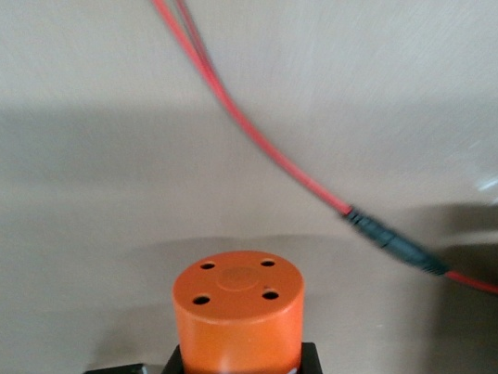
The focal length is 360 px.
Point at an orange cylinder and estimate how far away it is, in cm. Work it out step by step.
Location: (238, 301)
Opposite edges: (181, 348), (300, 348)
Apparent span = 300 - 181 = 119 px
Real span: about 4.1 cm
Depth = focal length * real span / apparent span = 360 * 4.1 / 119 = 12.4 cm
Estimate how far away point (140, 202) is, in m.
0.162
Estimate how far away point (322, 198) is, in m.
0.166
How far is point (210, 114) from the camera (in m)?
0.150
